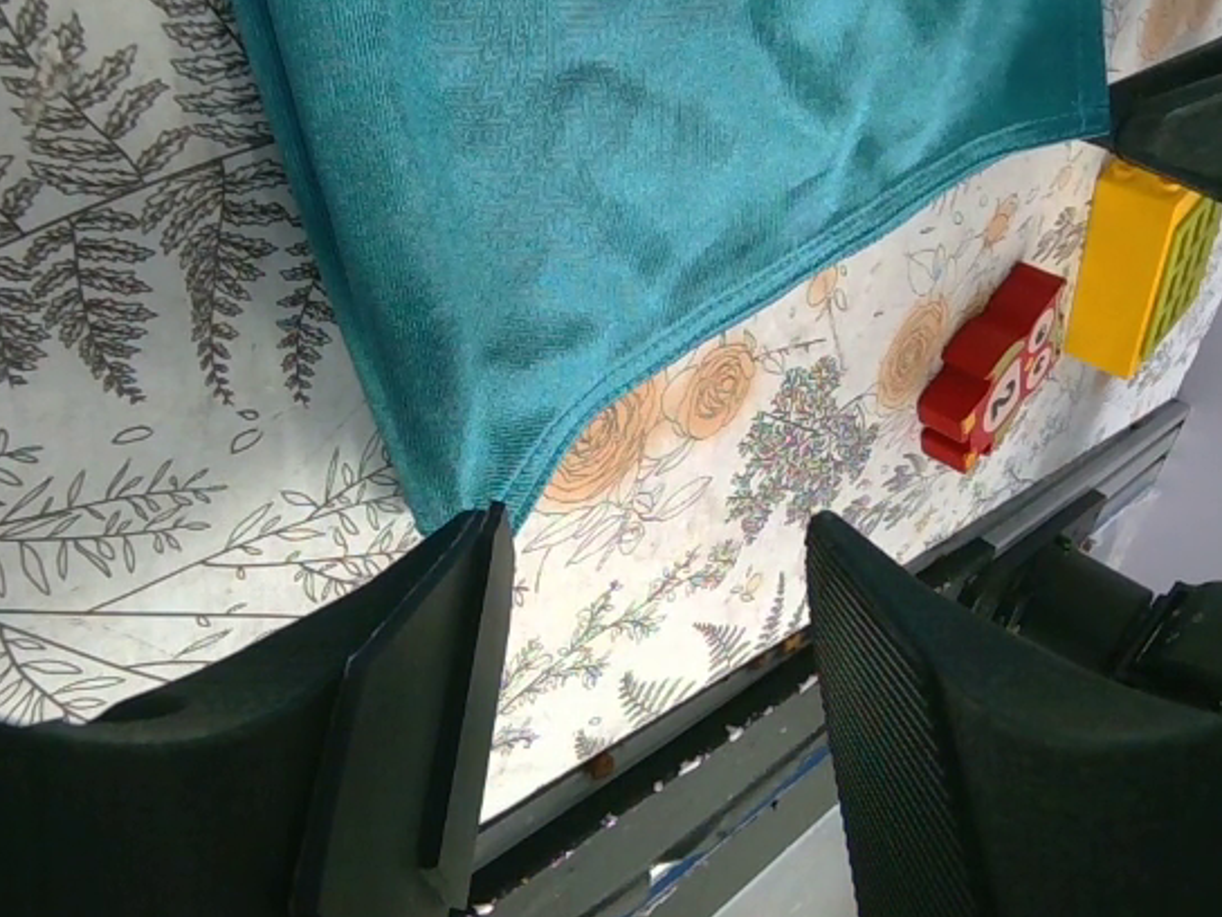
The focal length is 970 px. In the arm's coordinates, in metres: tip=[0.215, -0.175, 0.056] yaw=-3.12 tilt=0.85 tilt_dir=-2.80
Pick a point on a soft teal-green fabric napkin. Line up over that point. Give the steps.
Soft teal-green fabric napkin: pixel (636, 64)
Where the gripper would land: (494, 417)
Gap right in the image ≈ 0.041 m
Gap up in the image ≈ 0.051 m
Image right, in the arm's axes = (cos(yaw), sin(yaw)) = (cos(-3.12), sin(-3.12)) = (-1.000, -0.022)
Image up, in the arm's axes = (-sin(yaw), cos(yaw)) = (0.022, -1.000)
Move = gap right · image right + gap up · image up = 0.041 · (-1.000, -0.022) + 0.051 · (0.022, -1.000) = (-0.040, -0.052) m
Target = tip + move = (0.215, -0.175) + (-0.040, -0.052) = (0.175, -0.227) m
Distance to move = √((-0.040)² + (-0.052)²) = 0.066 m
Lined up before the move (within 0.02 m)? 0.066 ≥ 0.02, so no
